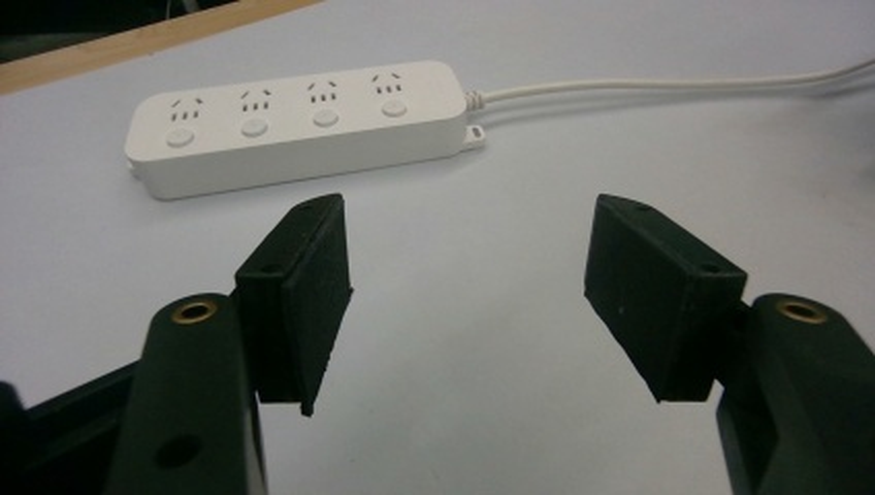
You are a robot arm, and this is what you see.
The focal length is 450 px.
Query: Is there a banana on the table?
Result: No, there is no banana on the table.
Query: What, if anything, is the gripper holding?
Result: The gripper is not holding anything.
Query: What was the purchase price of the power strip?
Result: The photo cannot show that.
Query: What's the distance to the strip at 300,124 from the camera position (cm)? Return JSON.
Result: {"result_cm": 26.7}
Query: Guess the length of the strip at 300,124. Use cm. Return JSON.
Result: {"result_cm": 20.1}
